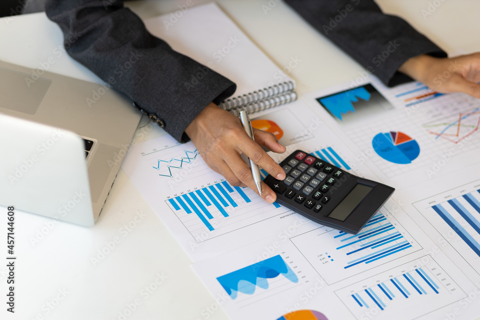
Say the depth of the black calculator. Report lengths in inches. Leave out the unit.
Answer: 34.8
